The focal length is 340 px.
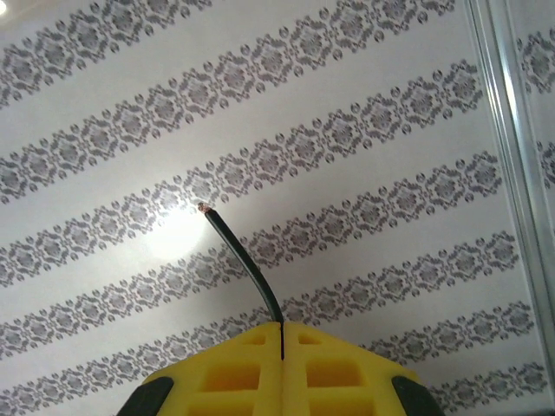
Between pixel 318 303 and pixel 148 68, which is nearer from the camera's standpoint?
pixel 148 68

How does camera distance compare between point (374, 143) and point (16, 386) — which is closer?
point (374, 143)

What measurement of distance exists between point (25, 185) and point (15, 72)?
17.9 cm

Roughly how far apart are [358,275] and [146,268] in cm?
37.0

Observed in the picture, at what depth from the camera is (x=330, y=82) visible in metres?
0.49

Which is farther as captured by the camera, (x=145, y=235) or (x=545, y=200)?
(x=145, y=235)

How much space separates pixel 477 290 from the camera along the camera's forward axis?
569mm

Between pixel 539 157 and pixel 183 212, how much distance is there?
20.87 inches

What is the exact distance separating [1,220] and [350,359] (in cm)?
72.1

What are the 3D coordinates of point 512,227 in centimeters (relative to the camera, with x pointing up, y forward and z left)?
(-2.5, 53.2, -37.1)

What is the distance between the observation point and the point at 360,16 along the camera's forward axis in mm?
467

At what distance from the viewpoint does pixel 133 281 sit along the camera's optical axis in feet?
2.00

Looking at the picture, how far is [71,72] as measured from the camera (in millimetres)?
518

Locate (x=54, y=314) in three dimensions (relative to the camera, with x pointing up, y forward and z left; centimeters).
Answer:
(-19.4, 64.0, 42.4)

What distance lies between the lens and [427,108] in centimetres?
49.3

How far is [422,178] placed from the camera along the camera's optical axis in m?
0.52

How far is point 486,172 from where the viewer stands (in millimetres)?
511
